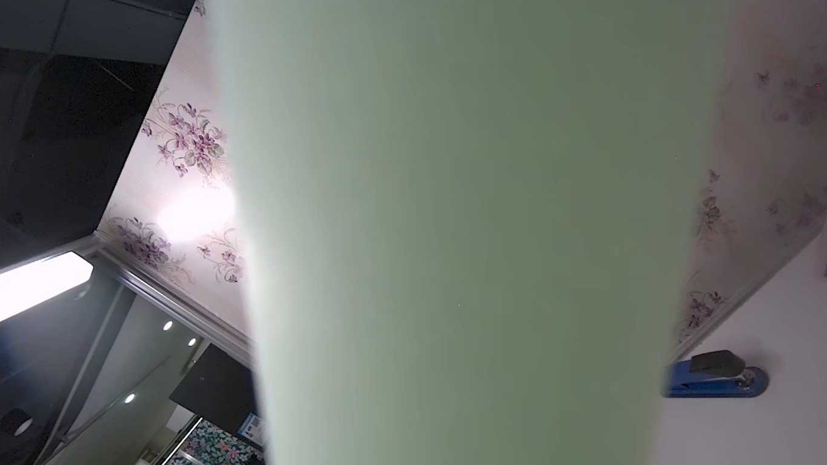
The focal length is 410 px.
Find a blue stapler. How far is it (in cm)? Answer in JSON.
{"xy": [715, 374], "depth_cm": 56.0}
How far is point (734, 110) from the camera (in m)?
0.635
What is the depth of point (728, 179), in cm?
66.9
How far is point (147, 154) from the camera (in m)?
0.695
